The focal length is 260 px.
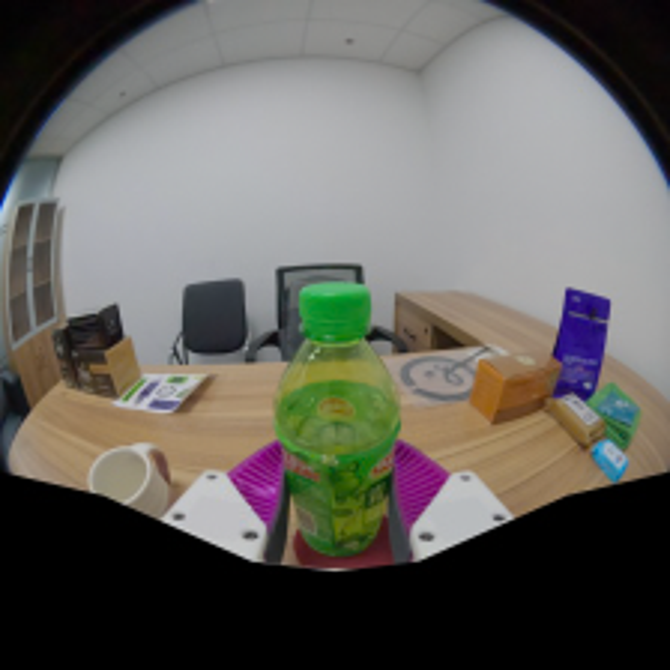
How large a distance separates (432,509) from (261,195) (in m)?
1.585

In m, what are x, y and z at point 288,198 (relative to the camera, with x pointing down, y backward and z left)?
(-0.774, -1.346, 0.276)

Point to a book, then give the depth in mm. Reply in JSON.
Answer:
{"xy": [166, 390], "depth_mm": 398}

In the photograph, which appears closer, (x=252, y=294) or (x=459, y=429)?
(x=459, y=429)

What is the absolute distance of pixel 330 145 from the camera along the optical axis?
4.146 ft

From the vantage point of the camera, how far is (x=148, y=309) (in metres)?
1.413

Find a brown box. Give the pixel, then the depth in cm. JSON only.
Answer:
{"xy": [509, 384], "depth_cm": 27.8}

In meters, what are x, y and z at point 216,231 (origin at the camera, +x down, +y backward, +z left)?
(-0.601, -1.347, 0.708)

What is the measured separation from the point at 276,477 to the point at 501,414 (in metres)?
0.321

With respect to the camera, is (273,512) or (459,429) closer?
(273,512)

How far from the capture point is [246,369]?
19.68 inches

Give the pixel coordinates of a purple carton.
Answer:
(581, 339)

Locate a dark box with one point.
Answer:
[94, 348]

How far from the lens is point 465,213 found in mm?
1217

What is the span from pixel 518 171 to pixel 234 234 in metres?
1.529

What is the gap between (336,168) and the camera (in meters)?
1.320

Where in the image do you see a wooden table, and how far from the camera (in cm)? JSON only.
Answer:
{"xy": [225, 429], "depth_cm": 31.7}

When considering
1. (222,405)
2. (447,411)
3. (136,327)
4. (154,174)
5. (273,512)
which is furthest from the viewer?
(136,327)

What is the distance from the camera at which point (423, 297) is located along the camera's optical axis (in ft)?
3.818

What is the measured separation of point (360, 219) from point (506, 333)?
108.8cm

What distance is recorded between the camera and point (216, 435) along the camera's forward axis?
304 millimetres

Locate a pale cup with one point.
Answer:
[130, 474]

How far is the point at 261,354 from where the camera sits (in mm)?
1628
